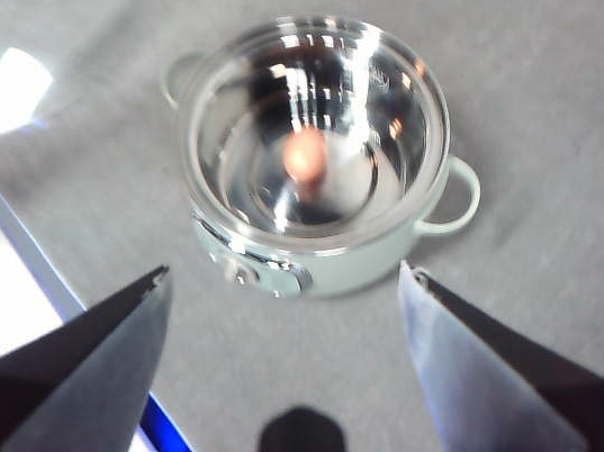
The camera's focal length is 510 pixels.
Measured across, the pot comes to 230 mm.
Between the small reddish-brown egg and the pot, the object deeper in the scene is the small reddish-brown egg.
